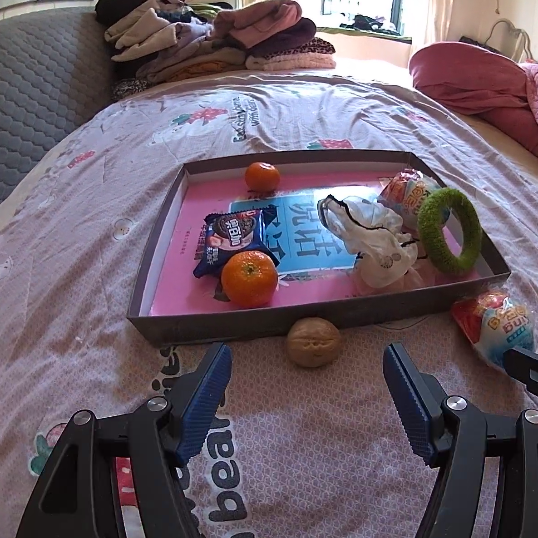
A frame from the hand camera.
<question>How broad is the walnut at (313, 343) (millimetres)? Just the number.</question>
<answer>34</answer>
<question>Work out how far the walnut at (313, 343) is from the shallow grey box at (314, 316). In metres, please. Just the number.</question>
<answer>0.021</answer>
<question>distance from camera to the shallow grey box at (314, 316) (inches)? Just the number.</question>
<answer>7.0</answer>
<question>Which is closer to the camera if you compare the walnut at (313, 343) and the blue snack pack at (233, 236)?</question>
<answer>walnut</answer>
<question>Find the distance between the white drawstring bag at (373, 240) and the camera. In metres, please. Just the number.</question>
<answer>0.170</answer>
